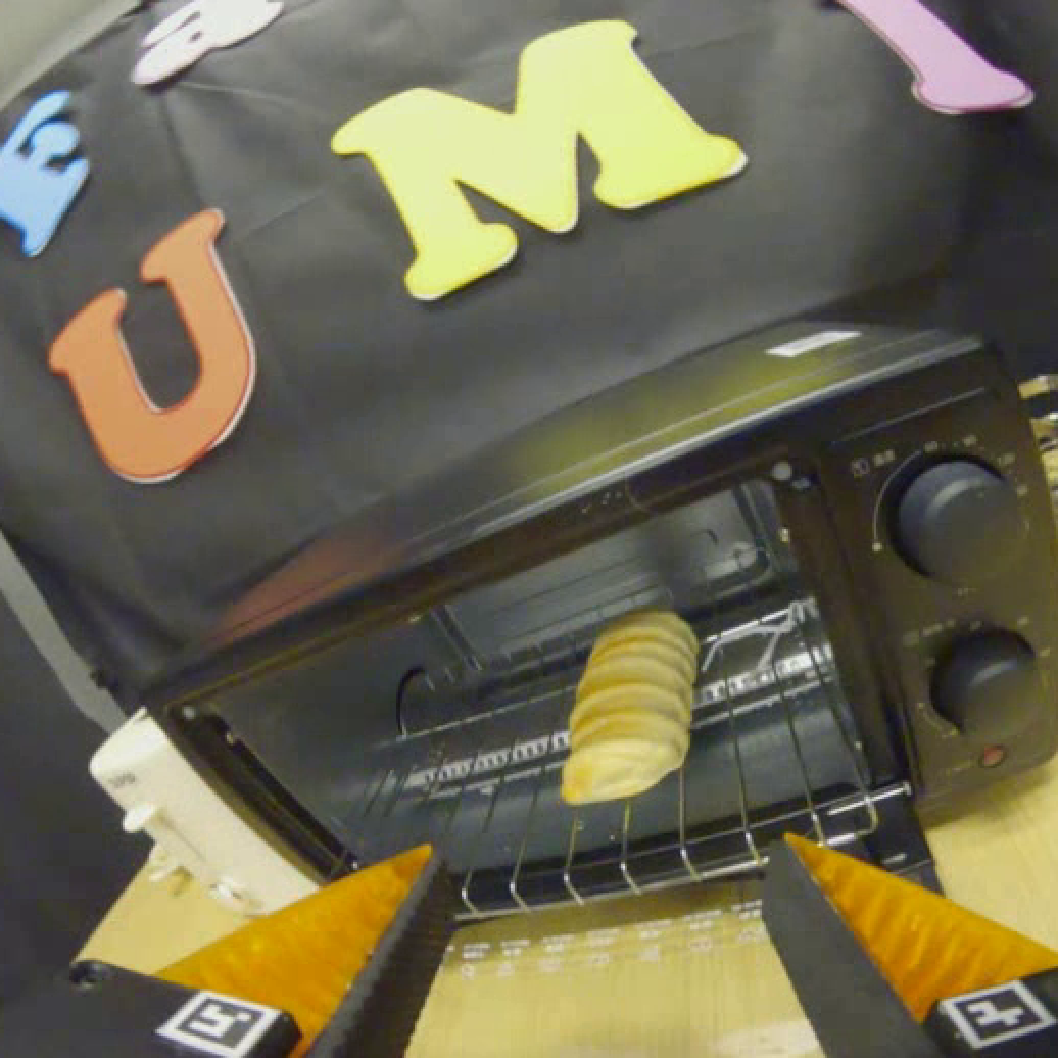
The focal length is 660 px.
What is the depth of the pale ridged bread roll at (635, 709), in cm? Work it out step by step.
True size ≈ 4.5 cm
Edges: (572, 703), (692, 716)
Apparent size = √((692 - 572)² + (716 - 703)²) = 121 px
Distance = focal length · true size / apparent size = 660 · 4.5 / 121 = 24.5 cm
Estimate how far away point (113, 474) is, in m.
0.627
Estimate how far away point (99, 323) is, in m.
0.558
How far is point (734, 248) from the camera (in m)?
0.535
